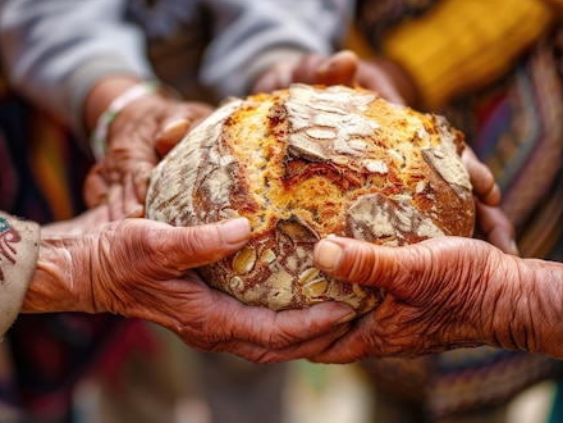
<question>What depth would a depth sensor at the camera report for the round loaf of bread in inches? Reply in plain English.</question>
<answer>Depth: 28.7 inches.</answer>
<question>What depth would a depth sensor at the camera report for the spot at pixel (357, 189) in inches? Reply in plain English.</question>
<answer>Depth: 28.8 inches.</answer>
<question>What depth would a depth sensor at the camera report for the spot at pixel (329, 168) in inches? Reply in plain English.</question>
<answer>Depth: 28.7 inches.</answer>
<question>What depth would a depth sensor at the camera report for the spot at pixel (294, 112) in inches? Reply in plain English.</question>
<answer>Depth: 29.6 inches.</answer>
